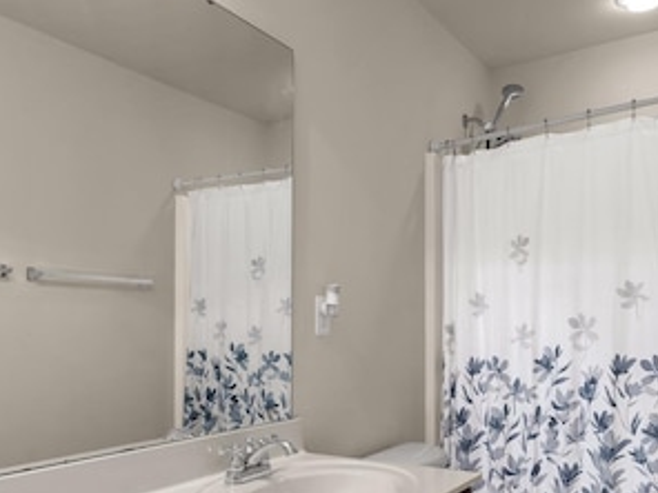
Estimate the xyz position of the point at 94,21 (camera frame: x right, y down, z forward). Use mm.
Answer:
(-507, -478, 1419)

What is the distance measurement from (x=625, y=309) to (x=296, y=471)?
1.31m

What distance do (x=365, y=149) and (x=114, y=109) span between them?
1094 millimetres

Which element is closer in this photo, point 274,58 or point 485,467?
point 274,58

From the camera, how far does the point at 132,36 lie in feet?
4.93

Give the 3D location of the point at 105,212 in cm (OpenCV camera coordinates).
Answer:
(-48, -7, 138)

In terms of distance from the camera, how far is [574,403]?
7.40ft

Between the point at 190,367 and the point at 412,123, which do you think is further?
the point at 412,123

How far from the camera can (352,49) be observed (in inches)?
91.5

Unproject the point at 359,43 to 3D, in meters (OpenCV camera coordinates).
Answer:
(0.10, -0.71, 2.37)

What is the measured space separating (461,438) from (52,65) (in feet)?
6.32

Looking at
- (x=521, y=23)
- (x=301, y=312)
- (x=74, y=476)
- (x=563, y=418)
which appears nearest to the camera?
(x=74, y=476)

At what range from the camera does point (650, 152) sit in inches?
88.4

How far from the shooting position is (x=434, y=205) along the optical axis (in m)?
2.71

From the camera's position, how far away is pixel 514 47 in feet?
10.6

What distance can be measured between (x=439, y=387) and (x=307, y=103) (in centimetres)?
131

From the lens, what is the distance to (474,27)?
303 cm

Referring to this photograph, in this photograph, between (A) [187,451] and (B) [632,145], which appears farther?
(B) [632,145]

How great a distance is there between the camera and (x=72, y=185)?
4.33 feet

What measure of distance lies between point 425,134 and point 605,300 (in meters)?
1.01

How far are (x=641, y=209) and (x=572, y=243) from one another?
0.80 ft

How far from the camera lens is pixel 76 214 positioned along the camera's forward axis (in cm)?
132

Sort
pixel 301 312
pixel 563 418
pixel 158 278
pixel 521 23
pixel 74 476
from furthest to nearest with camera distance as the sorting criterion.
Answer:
pixel 521 23 → pixel 563 418 → pixel 301 312 → pixel 158 278 → pixel 74 476
